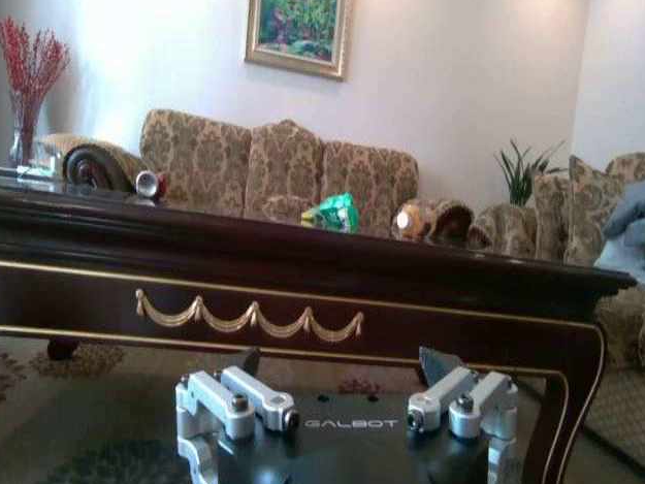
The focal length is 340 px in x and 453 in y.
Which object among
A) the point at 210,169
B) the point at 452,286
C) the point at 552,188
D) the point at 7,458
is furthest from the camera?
the point at 210,169

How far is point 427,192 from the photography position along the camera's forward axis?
295.3cm

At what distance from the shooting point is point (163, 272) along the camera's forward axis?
668 millimetres

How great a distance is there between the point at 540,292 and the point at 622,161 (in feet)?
5.344

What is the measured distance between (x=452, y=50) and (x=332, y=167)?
4.643 feet

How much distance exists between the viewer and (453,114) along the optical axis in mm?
2967

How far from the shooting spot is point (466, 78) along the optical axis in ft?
9.740

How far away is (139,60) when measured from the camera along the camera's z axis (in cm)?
258.6

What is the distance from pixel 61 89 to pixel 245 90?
1.362 meters

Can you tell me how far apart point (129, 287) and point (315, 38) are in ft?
8.207

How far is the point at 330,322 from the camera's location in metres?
0.722

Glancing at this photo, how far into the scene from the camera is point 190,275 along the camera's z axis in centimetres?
67.4

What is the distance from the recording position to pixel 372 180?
254.1 cm

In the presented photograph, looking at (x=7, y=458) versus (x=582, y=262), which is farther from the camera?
(x=582, y=262)

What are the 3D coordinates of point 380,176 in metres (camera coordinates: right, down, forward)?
(0.439, -0.372, 2.553)

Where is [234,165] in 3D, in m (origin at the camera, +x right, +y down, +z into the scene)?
(-0.636, -0.415, 2.425)

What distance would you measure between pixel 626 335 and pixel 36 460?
1.790 meters

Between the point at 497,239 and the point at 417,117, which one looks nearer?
the point at 497,239

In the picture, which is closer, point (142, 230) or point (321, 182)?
point (142, 230)

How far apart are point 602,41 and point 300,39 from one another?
8.693ft

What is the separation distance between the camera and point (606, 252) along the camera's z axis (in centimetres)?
145.3

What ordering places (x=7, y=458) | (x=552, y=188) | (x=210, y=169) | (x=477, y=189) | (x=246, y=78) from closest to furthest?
(x=7, y=458)
(x=552, y=188)
(x=210, y=169)
(x=246, y=78)
(x=477, y=189)

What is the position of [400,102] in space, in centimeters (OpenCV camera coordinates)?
(67.7, -90.3, 289.6)
